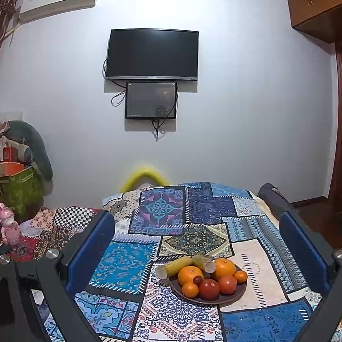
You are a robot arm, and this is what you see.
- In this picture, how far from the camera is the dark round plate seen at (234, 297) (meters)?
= 0.368
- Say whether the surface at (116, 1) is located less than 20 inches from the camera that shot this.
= No
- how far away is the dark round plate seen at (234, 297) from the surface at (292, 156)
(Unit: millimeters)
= 1839
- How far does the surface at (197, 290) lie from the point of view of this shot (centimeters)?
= 38.0
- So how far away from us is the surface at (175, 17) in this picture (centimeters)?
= 133.7
